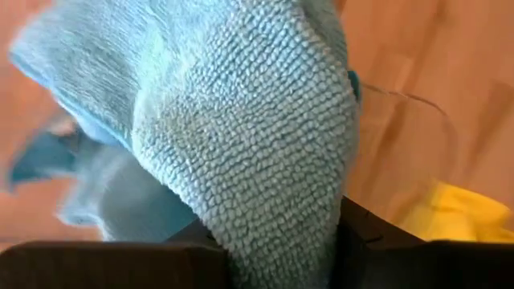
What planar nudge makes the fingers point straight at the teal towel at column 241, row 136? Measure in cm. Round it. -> Translate 1 cm to the left and 3 cm up.
